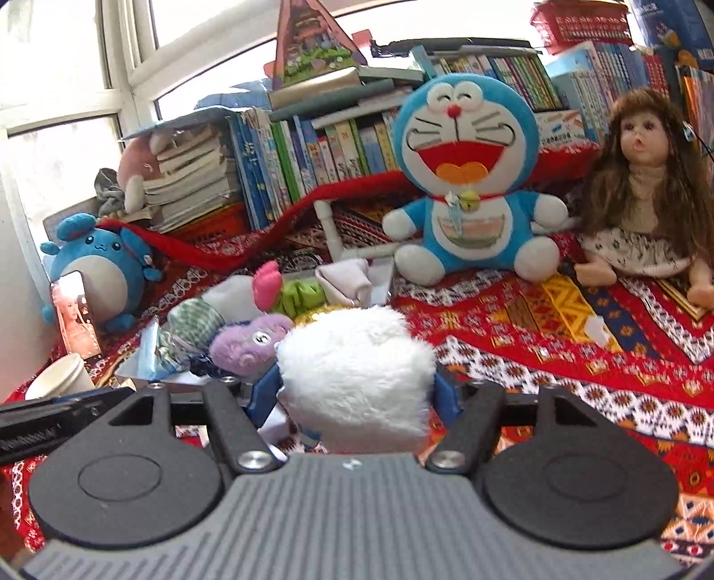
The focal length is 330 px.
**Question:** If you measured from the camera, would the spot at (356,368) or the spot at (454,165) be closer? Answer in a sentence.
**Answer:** Between the spot at (356,368) and the spot at (454,165), the one more in the foreground is the spot at (356,368).

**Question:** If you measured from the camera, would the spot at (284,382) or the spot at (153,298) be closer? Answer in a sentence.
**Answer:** Between the spot at (284,382) and the spot at (153,298), the one more in the foreground is the spot at (284,382).

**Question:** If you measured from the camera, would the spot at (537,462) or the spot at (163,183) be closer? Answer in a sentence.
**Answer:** Between the spot at (537,462) and the spot at (163,183), the one more in the foreground is the spot at (537,462).

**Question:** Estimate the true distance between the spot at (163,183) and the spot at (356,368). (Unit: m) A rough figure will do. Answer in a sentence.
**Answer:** Measured point to point, the spot at (163,183) and the spot at (356,368) are 0.57m apart.

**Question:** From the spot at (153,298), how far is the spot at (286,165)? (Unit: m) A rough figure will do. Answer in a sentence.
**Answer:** The spot at (286,165) lies at a distance from the spot at (153,298) of about 0.37m.

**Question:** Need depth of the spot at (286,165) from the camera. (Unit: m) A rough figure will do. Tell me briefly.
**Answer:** The spot at (286,165) sits 0.54m from the camera.

